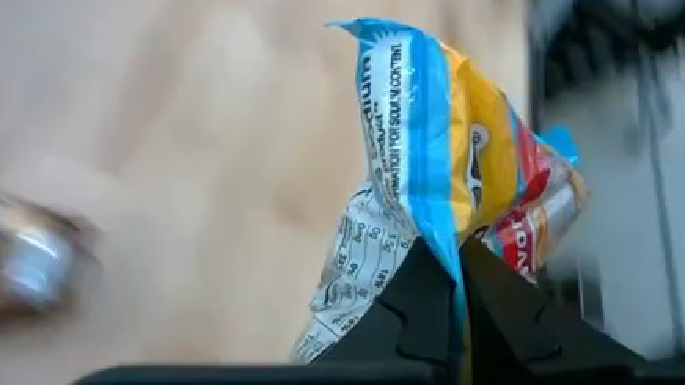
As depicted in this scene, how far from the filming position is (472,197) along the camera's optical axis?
0.103 meters

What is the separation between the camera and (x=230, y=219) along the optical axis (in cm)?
31.5

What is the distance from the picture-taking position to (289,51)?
0.377m

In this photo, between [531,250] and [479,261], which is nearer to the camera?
[479,261]

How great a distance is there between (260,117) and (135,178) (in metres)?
0.089

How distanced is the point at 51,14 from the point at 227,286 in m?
0.185

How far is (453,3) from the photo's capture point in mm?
491

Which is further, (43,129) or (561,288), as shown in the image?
(561,288)

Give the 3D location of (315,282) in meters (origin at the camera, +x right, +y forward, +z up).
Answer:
(-0.016, 0.326, -0.056)

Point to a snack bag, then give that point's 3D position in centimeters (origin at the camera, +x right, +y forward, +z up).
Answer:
(434,208), at (1.7, 9.2, -0.3)

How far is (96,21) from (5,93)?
0.068 metres

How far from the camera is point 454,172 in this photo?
0.098 metres

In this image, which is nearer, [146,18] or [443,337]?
[443,337]

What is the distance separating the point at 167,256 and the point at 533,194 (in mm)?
222

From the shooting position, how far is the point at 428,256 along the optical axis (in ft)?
0.300

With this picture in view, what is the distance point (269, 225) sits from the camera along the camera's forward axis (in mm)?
325

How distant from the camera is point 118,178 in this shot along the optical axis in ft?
0.961

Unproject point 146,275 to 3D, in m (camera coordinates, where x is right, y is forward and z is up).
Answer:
(-0.102, 0.284, -0.044)
